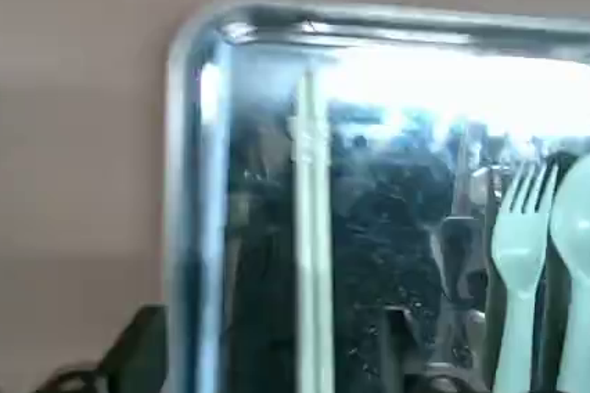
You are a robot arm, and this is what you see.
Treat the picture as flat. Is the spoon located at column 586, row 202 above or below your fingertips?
Above

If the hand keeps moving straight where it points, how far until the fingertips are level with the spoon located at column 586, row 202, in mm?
Approx. 86 millimetres

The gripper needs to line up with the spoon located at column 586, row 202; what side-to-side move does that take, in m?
Right 0.132 metres

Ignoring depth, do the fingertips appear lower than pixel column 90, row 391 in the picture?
No

